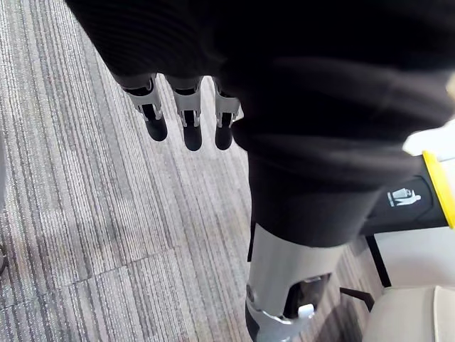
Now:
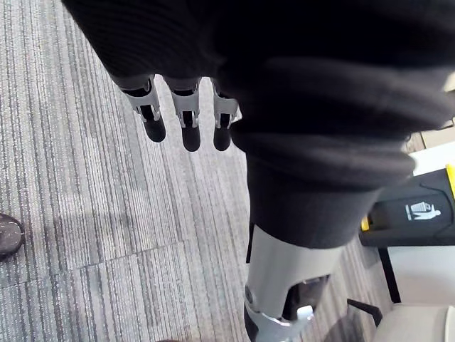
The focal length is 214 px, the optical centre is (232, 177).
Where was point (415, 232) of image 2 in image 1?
[398, 218]
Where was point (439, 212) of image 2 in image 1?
[419, 197]
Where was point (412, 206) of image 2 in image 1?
[394, 193]
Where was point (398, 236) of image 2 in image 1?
[383, 223]
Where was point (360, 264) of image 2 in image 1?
[349, 253]
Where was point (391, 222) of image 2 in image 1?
[375, 210]
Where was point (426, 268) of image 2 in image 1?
[411, 251]
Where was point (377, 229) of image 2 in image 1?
hidden
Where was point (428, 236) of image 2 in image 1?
[410, 221]
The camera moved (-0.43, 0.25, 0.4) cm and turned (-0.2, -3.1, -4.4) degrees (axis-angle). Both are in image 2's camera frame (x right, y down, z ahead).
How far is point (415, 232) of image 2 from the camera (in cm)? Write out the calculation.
Same point in image 1: (398, 218)
Lens distortion: small
With the camera's turn undone = (398, 218) rotated by (0.2, 3.1, 4.4) degrees = (413, 233)
Disparity in x = 413 - 415 = -2 px, too small to triangulate
Estimated depth ~ 95.2 cm
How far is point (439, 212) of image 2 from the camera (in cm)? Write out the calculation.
Same point in image 1: (419, 197)
Lens distortion: small
With the camera's turn undone = (419, 197) rotated by (0.2, 3.1, 4.4) degrees = (438, 213)
Disparity in x = 438 - 439 = -1 px, too small to triangulate
Estimated depth ~ 88.9 cm
